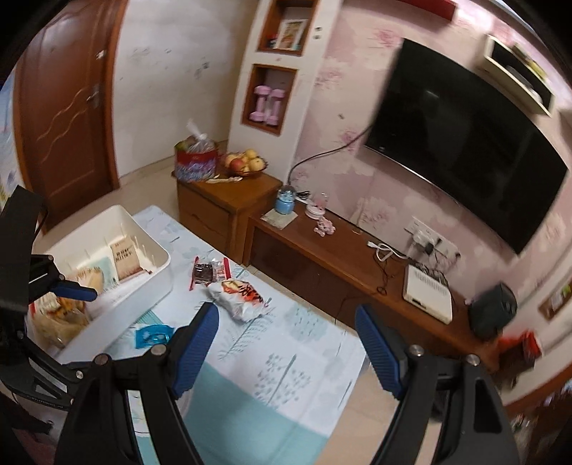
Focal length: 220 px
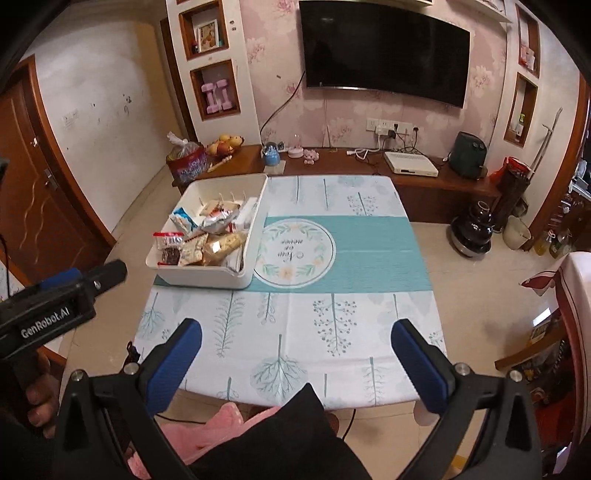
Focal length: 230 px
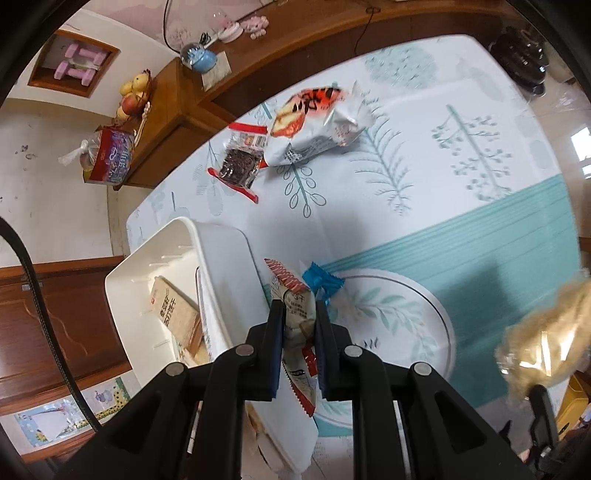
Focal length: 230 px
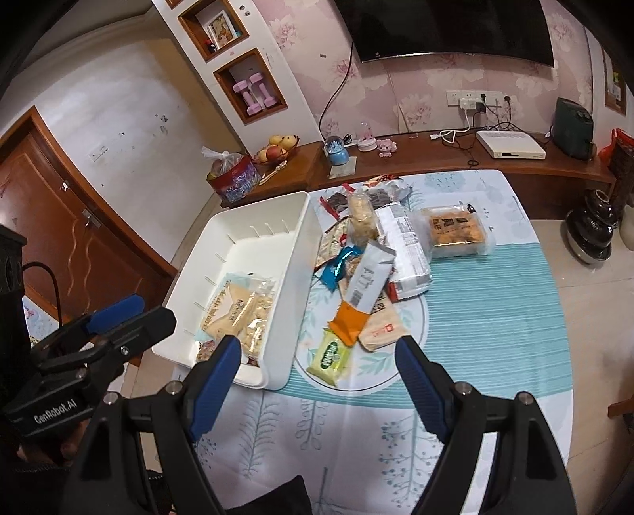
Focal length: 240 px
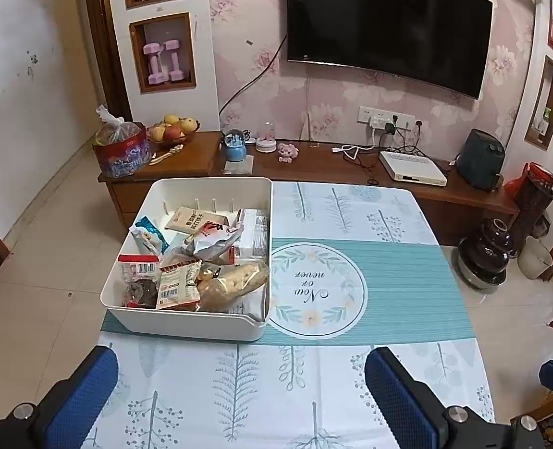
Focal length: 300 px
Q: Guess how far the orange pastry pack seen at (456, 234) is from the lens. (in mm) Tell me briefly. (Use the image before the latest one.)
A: I'd say 294 mm.
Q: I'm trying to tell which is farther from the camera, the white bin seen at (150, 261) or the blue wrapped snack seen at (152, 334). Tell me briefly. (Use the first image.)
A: The white bin is deeper.
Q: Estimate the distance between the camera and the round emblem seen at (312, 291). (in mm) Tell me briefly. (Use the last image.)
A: The round emblem seen at (312, 291) sits about 490 mm away.
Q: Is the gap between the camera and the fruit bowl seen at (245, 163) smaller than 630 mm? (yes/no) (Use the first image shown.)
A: No.
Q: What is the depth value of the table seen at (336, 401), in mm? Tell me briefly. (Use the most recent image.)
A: The camera is 348 mm from the table seen at (336, 401).
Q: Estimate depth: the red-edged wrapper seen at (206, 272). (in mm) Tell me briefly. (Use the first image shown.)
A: Approximately 416 mm.
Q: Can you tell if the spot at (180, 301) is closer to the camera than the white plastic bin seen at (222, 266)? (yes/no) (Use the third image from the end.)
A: No.
